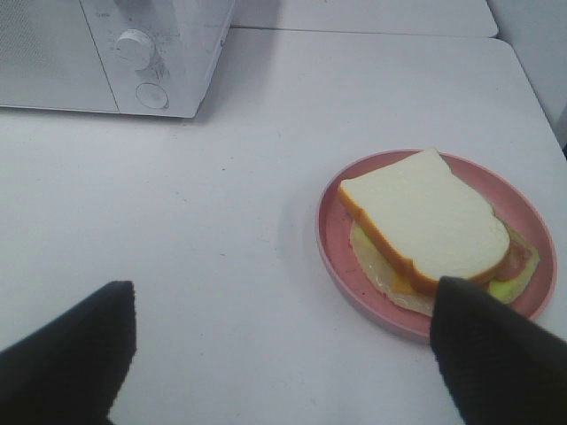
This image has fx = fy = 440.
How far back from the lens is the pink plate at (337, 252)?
40.6 centimeters
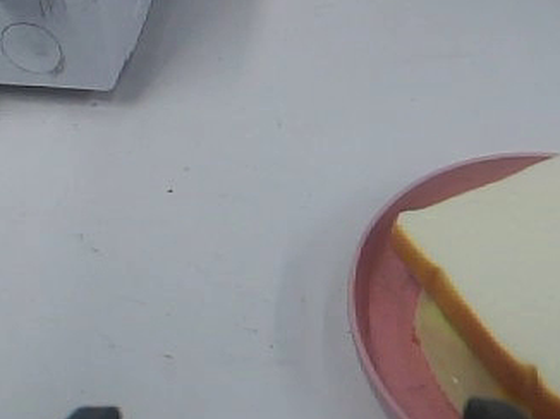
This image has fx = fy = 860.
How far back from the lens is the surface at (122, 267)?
45.5 centimeters
